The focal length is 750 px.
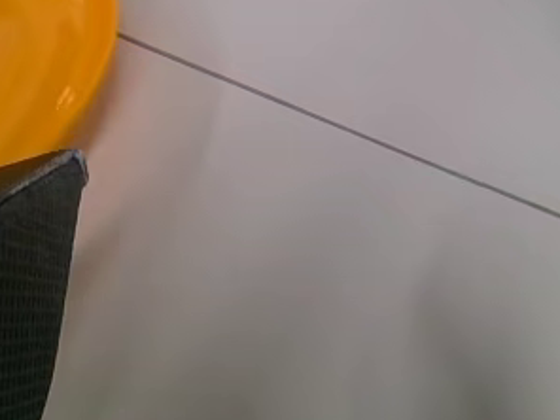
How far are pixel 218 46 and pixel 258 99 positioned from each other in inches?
1.11

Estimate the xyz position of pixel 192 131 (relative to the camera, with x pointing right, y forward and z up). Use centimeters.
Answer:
(-2.4, 19.8, 2.1)

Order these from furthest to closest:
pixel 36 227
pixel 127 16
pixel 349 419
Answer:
pixel 127 16 > pixel 349 419 > pixel 36 227

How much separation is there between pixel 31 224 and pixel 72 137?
0.362 feet

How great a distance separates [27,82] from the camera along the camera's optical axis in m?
0.189

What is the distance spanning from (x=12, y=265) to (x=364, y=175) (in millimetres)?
132

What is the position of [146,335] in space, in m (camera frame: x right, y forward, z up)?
(-0.026, 0.147, -0.024)

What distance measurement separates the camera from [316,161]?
0.198 metres

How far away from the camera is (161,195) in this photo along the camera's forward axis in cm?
17.8

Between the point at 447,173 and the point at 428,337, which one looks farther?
the point at 447,173

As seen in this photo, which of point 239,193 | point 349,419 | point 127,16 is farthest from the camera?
point 127,16

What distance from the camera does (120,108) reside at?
0.200m

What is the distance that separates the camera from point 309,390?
0.147 m

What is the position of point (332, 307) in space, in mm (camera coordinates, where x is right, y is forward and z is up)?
(11, 162, -20)

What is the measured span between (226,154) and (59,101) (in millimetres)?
44

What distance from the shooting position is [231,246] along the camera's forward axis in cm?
17.0

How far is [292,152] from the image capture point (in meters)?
0.199

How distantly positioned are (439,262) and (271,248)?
4.0 cm

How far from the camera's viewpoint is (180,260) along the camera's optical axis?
0.164 meters

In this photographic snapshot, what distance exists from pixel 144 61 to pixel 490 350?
125mm

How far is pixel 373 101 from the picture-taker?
22.2cm

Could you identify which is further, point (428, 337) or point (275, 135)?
point (275, 135)

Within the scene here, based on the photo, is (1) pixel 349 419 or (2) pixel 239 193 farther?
(2) pixel 239 193
